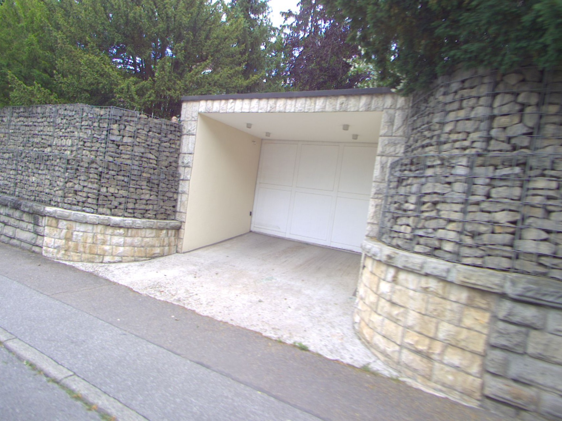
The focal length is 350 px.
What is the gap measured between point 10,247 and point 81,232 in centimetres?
216

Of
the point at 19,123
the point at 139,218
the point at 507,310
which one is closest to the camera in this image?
the point at 507,310

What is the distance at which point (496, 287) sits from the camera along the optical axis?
9.72 ft

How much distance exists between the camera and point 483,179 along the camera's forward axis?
328 centimetres

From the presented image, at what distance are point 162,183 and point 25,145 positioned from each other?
354 cm

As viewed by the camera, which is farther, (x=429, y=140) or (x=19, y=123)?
(x=19, y=123)

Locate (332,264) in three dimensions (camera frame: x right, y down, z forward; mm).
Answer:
(1063, 1086, 7219)

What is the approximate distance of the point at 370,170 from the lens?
26.5ft

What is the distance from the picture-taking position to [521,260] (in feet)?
10.2

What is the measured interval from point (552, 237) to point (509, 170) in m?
0.63

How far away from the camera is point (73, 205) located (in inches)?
256

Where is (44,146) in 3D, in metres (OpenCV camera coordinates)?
(-5.08, -1.32, 7.23)

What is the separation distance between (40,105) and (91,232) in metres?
3.90

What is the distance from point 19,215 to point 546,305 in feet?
28.0

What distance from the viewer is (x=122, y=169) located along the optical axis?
6538 mm

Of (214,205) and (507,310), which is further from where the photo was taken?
(214,205)

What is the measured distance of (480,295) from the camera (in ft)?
10.2

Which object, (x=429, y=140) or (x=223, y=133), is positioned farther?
(x=223, y=133)

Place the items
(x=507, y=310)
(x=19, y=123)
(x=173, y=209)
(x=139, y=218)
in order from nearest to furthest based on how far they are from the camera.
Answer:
(x=507, y=310), (x=139, y=218), (x=173, y=209), (x=19, y=123)

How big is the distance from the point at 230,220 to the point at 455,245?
6.11 metres

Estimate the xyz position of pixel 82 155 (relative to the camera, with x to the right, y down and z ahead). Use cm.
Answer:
(-388, -103, 662)

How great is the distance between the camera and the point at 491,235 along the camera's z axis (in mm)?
3198

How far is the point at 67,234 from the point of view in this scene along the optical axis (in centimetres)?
628
